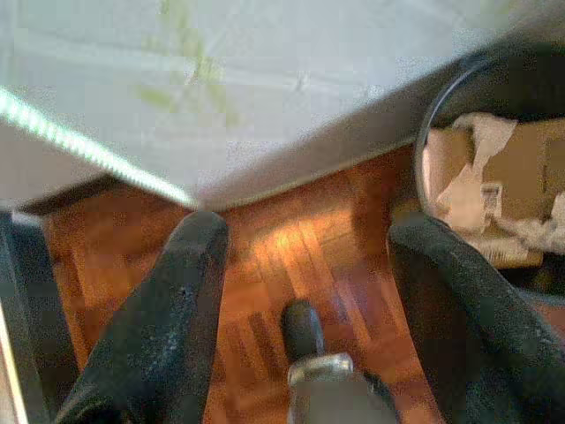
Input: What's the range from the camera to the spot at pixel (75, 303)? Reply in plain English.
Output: The spot at pixel (75, 303) is at a depth of 0.709 meters.
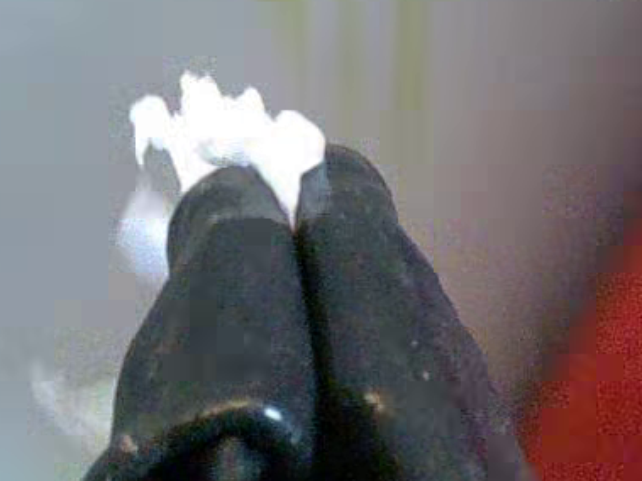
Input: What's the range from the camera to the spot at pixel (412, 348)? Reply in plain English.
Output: The spot at pixel (412, 348) is at a depth of 0.059 meters.
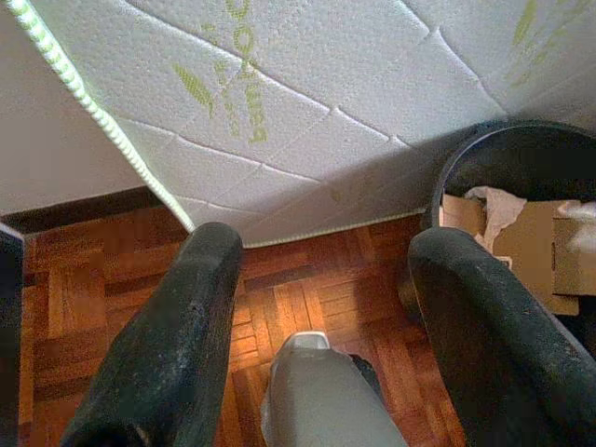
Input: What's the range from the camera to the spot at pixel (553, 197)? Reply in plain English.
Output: The spot at pixel (553, 197) is at a depth of 0.530 meters.
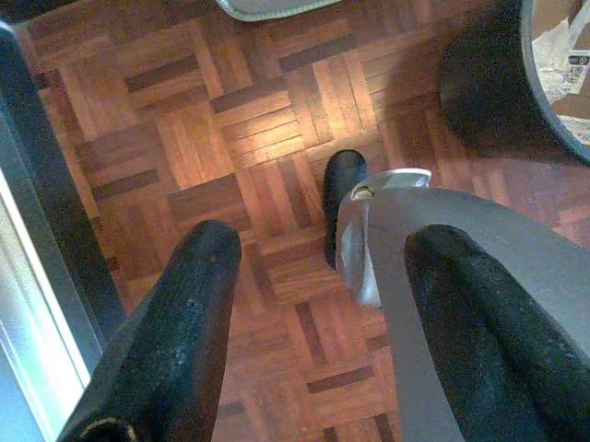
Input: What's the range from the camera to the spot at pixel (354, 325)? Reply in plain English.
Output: The spot at pixel (354, 325) is at a depth of 0.656 meters.
